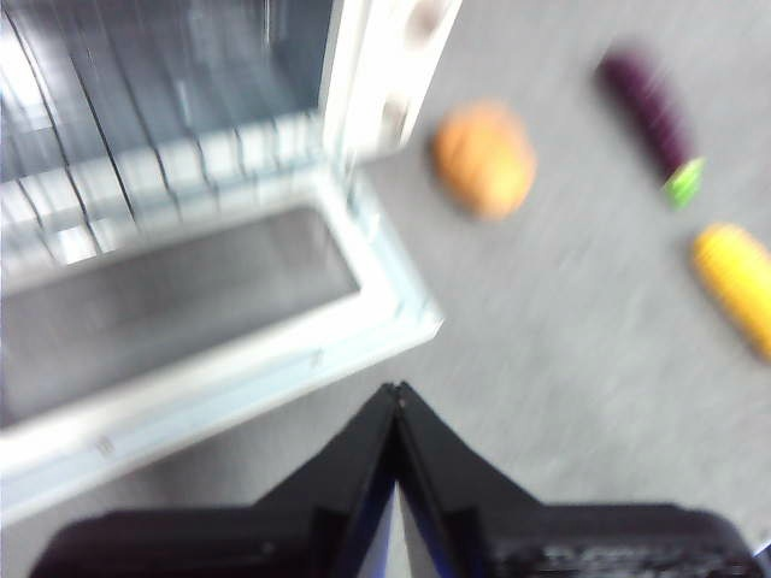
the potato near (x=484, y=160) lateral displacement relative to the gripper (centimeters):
6.8 to the right
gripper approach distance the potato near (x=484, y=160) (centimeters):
32.3
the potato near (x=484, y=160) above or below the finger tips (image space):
above
